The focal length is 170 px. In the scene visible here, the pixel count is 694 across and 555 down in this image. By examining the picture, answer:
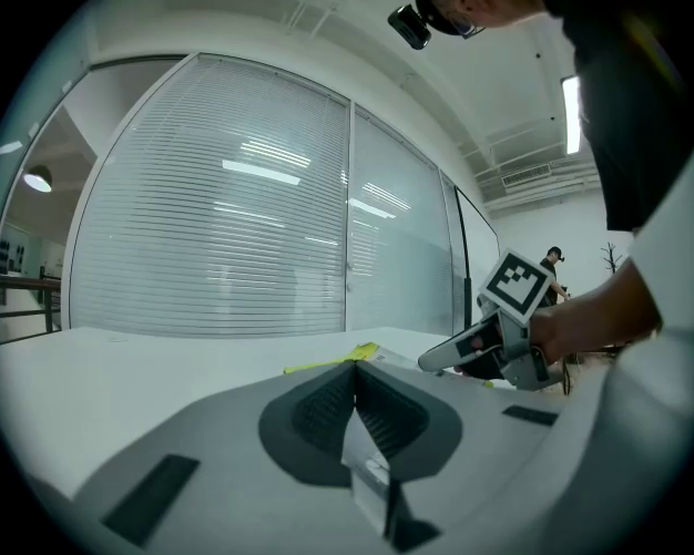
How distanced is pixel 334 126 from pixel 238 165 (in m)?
0.640

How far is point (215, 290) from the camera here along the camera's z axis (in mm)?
453

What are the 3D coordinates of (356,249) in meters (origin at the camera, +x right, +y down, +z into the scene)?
(0.044, -0.129, 0.769)

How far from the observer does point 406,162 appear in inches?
44.80

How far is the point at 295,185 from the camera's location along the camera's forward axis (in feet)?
2.104

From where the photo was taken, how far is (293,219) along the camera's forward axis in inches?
24.55

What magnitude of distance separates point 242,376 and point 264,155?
784 mm

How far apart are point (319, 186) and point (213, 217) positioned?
460mm

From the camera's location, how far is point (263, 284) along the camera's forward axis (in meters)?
0.540

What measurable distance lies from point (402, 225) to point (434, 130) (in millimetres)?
1896

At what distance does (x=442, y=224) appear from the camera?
131.3cm

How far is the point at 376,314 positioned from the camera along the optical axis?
79.2 centimetres

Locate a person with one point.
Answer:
[554,258]

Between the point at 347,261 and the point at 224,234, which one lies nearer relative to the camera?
the point at 224,234

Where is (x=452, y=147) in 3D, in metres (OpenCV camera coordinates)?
(1.576, -1.953, 1.865)

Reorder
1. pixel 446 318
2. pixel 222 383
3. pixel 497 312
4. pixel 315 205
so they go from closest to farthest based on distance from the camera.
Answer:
pixel 497 312
pixel 222 383
pixel 315 205
pixel 446 318

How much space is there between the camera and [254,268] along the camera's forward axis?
530 mm

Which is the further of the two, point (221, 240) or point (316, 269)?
point (316, 269)
